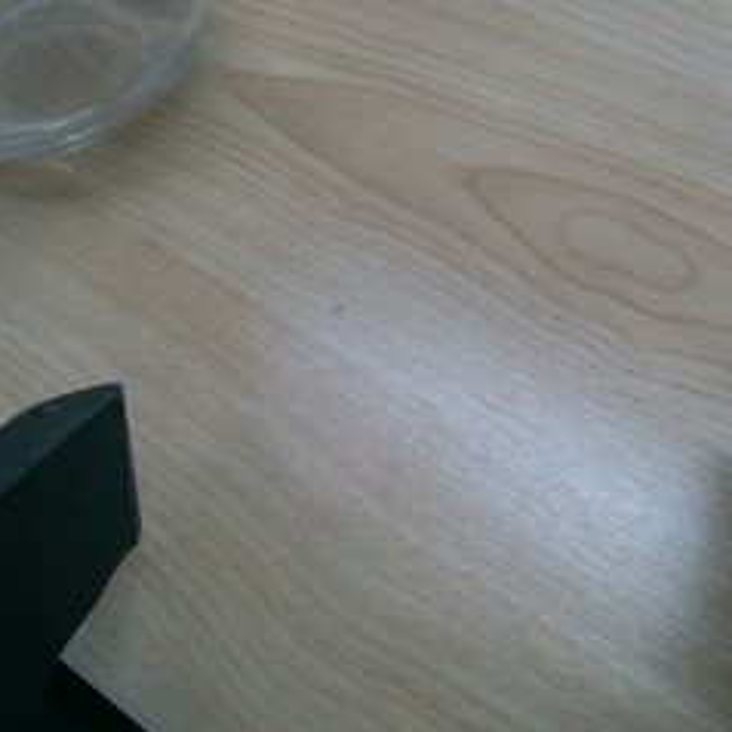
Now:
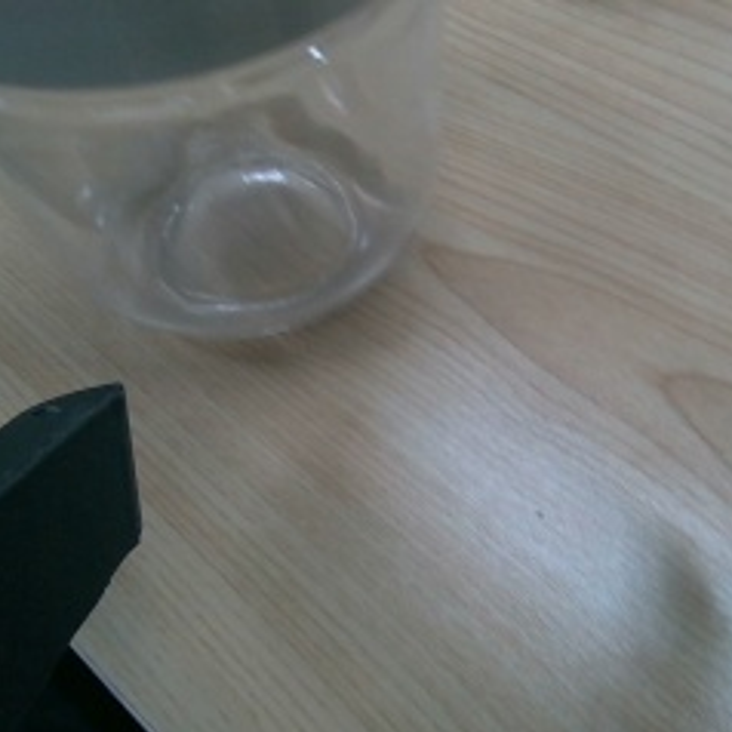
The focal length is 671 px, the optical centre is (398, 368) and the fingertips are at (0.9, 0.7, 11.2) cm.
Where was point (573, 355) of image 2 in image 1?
[377, 160]
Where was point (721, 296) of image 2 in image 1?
[529, 95]
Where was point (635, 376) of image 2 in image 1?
[439, 175]
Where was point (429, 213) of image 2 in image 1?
[232, 41]
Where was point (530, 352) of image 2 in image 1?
[334, 162]
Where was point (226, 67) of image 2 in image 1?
out of view
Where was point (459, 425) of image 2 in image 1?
[260, 236]
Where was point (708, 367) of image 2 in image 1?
[514, 160]
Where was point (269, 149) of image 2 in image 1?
out of view
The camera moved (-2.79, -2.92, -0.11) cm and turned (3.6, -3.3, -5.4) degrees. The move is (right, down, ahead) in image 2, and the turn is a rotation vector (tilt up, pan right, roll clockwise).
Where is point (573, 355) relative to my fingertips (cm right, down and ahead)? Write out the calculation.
In image 1: (377, 160)
Lens distortion: small
With the camera's turn undone = (377, 160) rotated by (-3.6, 3.3, 5.4) degrees = (433, 206)
Parallax in y = 206 - 355 = -149 px
Pixels from centre = 206 - 368 = -162 px
Depth = (focal length * move down - pixels from centre * move ahead) / parallax = (671 * (-2.92) - (-162) * (-0.11)) / (-149) = (-1959.32 - 17.82) / (-149) = -1977.14 / (-149) = 13.3 cm
Right of the camera = (x - centre x) * depth / focal length = (573 - 398) * 13.3 / 671 = 3.5 cm
Down from the camera = (y - centre y) * depth / focal length = (355 - 368) * 13.3 / 671 = -0.3 cm
Offset = (right, down, depth) - fingertips = (3.5, -0.3, 13.3) - (0.9, 0.7, 11.2) = (2.6, -1.0, 2.1) cm
Between the fingers? no
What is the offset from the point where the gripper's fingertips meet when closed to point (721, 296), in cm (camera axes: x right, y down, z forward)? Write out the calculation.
In image 1: (529, 95)
Lens distortion: small
With the camera's turn undone = (529, 95) rotated by (-3.6, 3.3, 5.4) degrees = (589, 155)
Parallax in y = 155 - 296 = -141 px
Pixels from centre = 155 - 368 = -213 px
Depth = (focal length * move down - pixels from centre * move ahead) / parallax = (671 * (-2.92) - (-213) * (-0.11)) / (-141) = (-1959.32 - 23.43) / (-141) = -1982.75 / (-141) = 14.1 cm
Right of the camera = (x - centre x) * depth / focal length = (721 - 398) * 14.1 / 671 = 6.8 cm
Down from the camera = (y - centre y) * depth / focal length = (296 - 368) * 14.1 / 671 = -1.5 cm
Offset = (right, down, depth) - fingertips = (6.8, -1.5, 14.1) - (0.9, 0.7, 11.2) = (5.9, -2.2, 2.9) cm
Between the fingers? no
